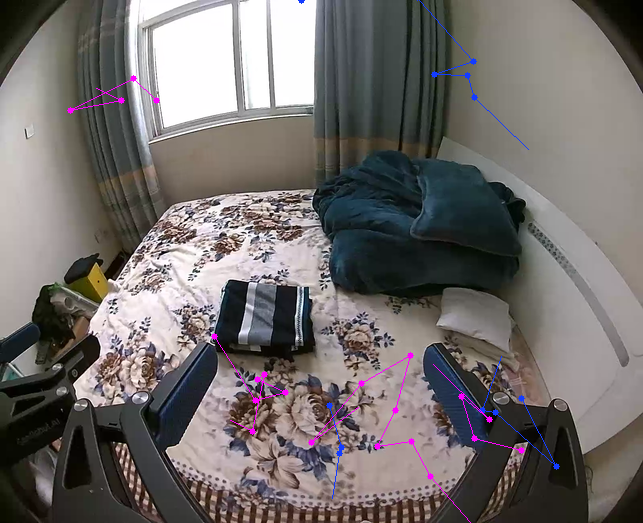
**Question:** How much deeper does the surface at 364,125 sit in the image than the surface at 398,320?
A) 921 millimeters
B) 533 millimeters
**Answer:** B

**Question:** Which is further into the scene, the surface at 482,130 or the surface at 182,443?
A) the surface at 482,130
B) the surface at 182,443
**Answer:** A

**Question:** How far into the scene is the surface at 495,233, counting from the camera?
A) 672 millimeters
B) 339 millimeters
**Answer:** A

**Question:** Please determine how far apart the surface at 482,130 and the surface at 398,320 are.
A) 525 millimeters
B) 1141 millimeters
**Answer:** B

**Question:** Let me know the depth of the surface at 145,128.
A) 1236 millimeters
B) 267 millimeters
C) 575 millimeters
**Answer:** A

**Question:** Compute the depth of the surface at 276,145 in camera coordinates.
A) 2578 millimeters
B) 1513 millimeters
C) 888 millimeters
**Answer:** B

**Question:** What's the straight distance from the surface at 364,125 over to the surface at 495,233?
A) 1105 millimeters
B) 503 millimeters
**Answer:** A

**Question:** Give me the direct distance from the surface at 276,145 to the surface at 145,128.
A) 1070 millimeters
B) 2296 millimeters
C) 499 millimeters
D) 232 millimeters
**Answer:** A

